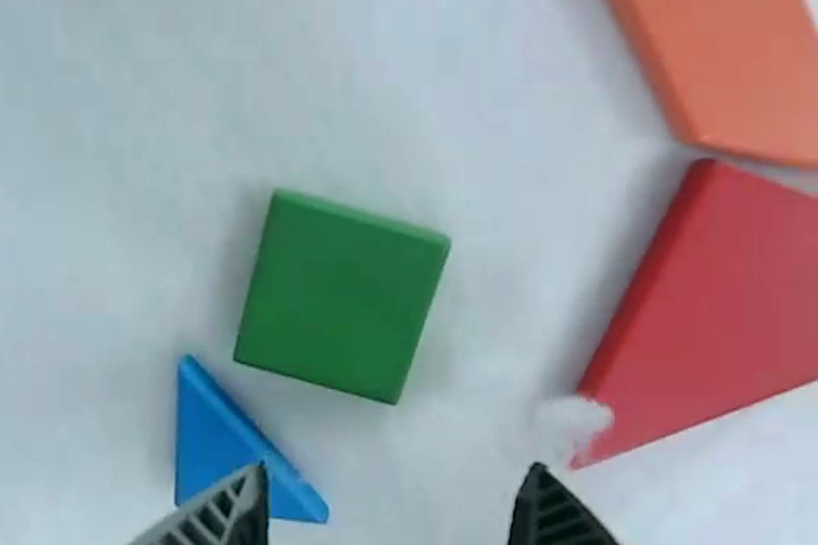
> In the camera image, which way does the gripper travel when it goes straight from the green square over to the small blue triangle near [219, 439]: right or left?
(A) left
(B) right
(A) left
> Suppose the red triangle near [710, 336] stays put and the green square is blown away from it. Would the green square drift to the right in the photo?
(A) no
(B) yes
(A) no
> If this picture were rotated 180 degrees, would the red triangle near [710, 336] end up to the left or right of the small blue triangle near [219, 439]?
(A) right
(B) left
(B) left
